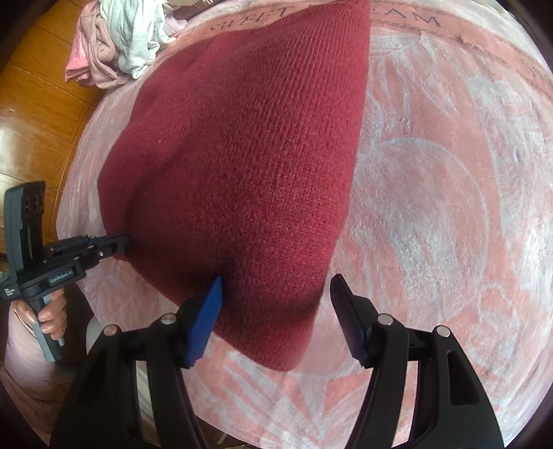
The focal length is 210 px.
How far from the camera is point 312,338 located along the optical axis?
0.421ft

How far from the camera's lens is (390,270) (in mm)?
117

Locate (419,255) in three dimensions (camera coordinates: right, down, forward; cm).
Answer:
(8.7, 1.7, 11.1)

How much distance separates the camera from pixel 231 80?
11.8cm

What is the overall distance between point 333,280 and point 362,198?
5.9 centimetres

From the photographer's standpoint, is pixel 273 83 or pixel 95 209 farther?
pixel 95 209

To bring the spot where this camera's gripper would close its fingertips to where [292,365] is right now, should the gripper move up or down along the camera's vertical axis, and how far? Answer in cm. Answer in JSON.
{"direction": "down", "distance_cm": 5.4}

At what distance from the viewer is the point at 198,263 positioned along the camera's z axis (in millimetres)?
125

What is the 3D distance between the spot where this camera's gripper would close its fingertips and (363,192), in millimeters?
82

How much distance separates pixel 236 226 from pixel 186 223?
1.55 inches

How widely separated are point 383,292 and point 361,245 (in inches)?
1.30

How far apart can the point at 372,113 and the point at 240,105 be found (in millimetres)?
100

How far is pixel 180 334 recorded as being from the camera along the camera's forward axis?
6.8 cm

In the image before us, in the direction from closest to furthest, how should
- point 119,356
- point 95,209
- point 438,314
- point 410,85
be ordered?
point 119,356 < point 438,314 < point 410,85 < point 95,209

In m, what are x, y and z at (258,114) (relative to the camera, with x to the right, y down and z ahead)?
(-0.011, -0.062, 0.105)

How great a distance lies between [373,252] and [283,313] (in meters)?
0.066

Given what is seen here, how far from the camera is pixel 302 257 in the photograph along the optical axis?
0.105 m

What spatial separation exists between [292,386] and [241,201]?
0.134 meters

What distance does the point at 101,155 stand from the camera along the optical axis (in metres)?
0.318

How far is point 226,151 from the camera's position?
0.114m

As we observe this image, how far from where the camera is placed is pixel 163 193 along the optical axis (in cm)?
13.7

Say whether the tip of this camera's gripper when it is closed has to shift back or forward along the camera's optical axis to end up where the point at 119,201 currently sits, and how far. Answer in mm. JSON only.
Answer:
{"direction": "forward", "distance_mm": 29}

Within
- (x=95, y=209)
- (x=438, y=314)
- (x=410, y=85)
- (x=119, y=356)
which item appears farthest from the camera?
(x=95, y=209)

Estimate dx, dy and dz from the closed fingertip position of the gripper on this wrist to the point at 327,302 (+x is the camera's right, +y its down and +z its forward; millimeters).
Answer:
(31, 12, 0)

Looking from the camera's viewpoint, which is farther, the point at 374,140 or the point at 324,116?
the point at 374,140

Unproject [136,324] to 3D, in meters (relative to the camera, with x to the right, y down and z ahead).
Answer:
(-0.159, 0.109, 0.181)
